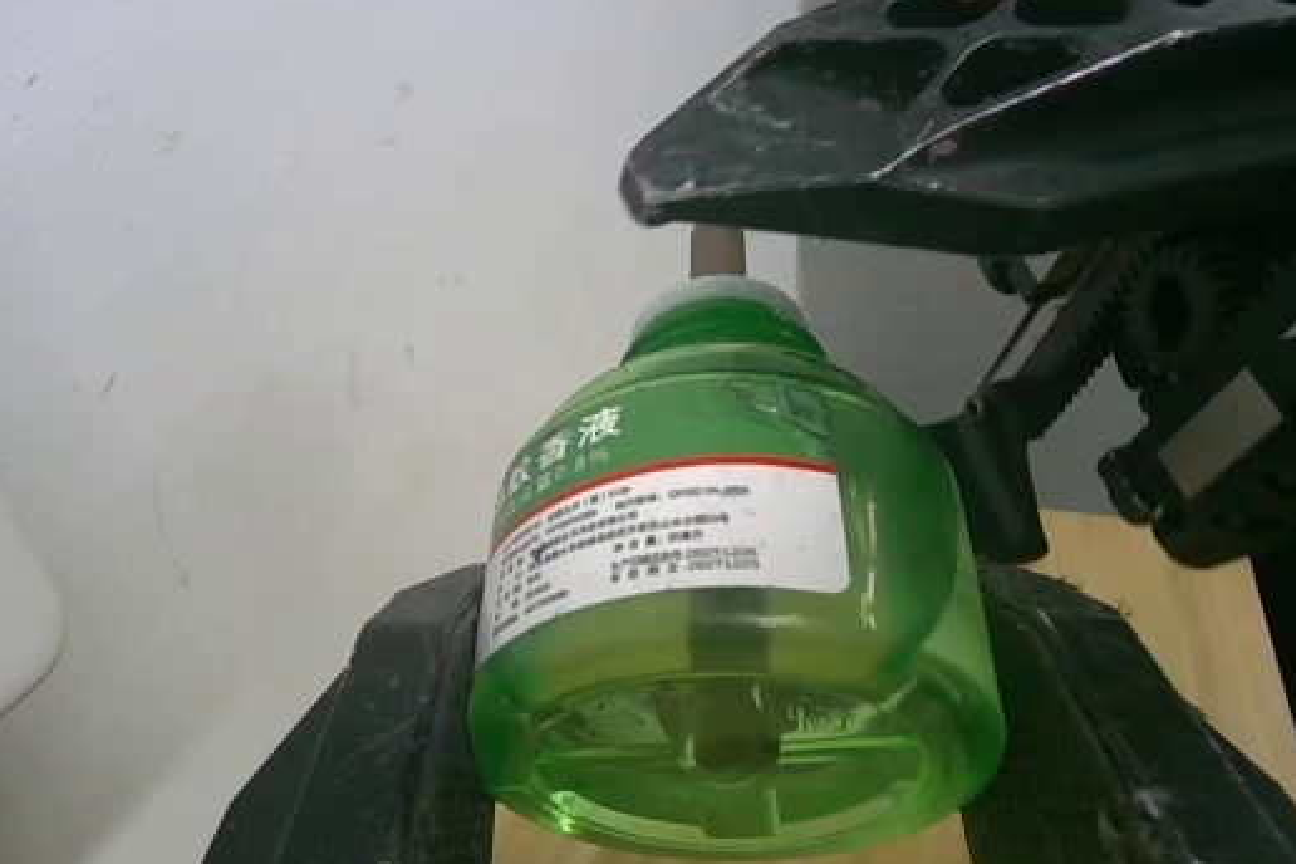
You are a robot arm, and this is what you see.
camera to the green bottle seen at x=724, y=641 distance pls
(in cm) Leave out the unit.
6.4

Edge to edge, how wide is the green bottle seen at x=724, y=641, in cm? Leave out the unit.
3.9

